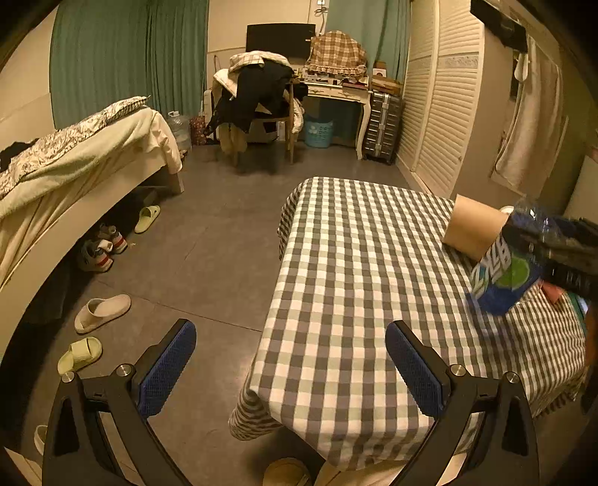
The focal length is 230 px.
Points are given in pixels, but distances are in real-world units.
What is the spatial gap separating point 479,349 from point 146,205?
5.260 ft

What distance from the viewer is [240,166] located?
1.743 m

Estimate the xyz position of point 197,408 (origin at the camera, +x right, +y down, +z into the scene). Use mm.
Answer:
(-274, 444, 520)

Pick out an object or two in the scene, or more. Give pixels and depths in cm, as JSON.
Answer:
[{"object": "checked table", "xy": [355, 299], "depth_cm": 20.5}]

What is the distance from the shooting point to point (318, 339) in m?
0.176

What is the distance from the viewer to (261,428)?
214 mm

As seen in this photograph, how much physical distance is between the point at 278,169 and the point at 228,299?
124.4 centimetres

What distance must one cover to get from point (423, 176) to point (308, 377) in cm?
182.4

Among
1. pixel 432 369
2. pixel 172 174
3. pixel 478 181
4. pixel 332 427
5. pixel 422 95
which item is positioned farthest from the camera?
pixel 422 95

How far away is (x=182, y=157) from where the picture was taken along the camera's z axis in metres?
1.871

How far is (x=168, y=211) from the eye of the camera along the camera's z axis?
4.029ft

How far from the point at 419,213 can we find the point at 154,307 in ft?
2.911

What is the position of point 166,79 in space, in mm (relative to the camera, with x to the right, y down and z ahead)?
(-1705, -2406, 2089)

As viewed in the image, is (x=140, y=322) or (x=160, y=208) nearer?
(x=140, y=322)

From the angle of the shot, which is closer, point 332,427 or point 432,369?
point 432,369

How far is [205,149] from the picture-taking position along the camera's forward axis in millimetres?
2126

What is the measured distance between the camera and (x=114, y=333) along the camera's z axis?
0.640m

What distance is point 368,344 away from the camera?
0.172m
